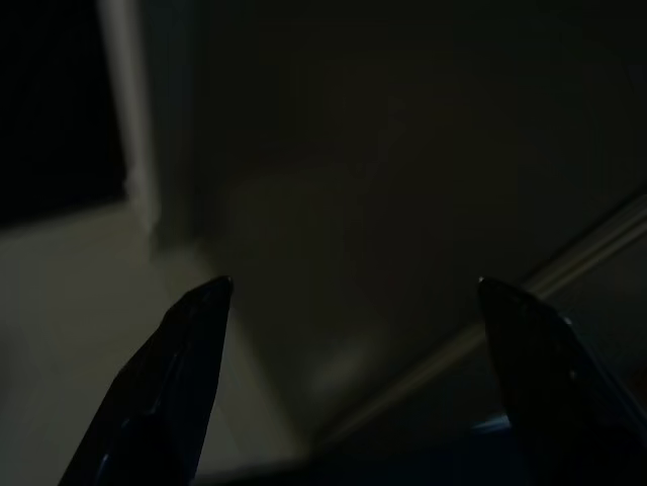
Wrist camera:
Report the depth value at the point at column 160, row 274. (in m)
0.928 m
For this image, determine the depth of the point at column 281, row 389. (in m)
0.838 m
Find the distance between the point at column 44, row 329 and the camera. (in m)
0.827 m
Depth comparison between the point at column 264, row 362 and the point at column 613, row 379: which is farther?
the point at column 264, row 362
